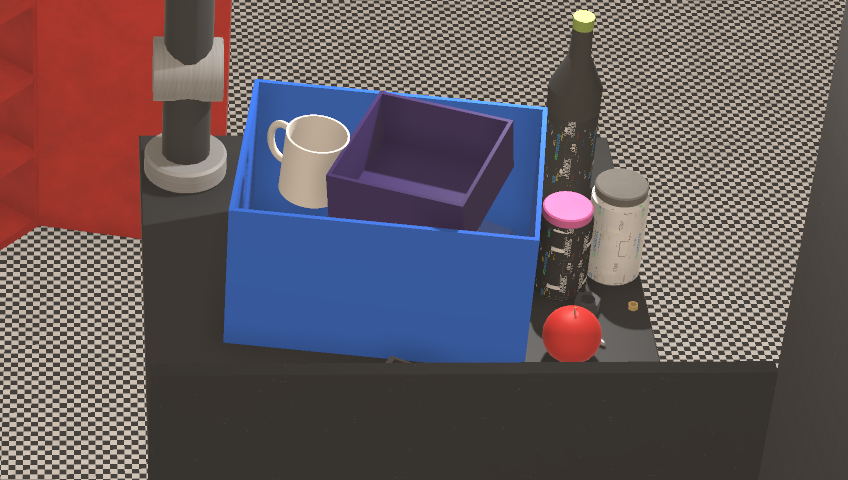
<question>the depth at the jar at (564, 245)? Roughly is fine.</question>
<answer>Depth: 4.0 metres.</answer>
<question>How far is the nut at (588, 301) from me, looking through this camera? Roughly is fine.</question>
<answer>4.1 metres, roughly.</answer>
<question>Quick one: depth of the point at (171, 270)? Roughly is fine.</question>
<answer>It's about 4.1 metres away.</answer>
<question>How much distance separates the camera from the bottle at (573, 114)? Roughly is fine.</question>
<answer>The camera is 4.2 metres from the bottle at (573, 114).</answer>
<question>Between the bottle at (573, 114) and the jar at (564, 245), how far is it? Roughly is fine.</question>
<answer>0.2 metres or so.</answer>
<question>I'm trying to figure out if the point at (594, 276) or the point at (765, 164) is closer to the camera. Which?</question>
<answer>I'd say the point at (594, 276).</answer>
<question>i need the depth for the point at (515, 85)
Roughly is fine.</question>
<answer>Roughly 5.8 metres from the viewpoint.</answer>
